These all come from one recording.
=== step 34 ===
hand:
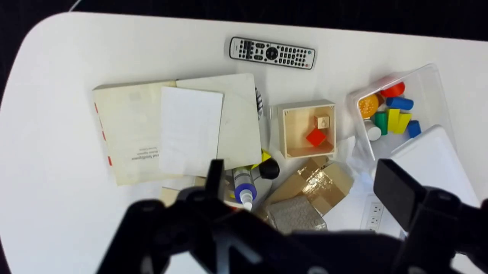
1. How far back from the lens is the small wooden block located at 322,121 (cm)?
71.5
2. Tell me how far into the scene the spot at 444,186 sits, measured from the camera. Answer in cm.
68.3
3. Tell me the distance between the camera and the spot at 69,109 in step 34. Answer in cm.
67.4
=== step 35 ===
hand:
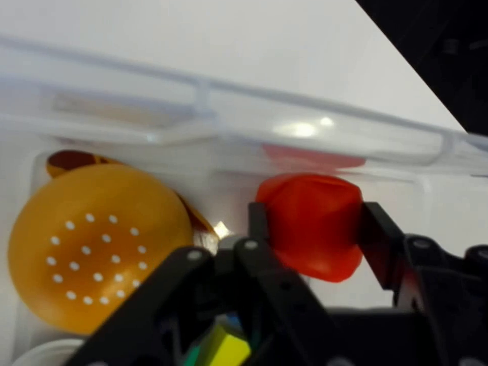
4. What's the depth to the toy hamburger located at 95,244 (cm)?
14.0
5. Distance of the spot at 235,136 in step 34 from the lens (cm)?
68.0
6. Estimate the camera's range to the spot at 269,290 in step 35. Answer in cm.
9.4
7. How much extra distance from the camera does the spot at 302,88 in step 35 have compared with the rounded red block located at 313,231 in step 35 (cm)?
4.7
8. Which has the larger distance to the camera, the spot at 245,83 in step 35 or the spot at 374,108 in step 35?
spot at 374,108 in step 35
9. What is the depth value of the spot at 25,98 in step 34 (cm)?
65.7
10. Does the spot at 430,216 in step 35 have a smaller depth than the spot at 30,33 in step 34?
Yes
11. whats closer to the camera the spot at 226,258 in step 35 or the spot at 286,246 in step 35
spot at 226,258 in step 35
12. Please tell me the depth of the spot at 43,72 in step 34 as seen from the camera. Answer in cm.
64.4
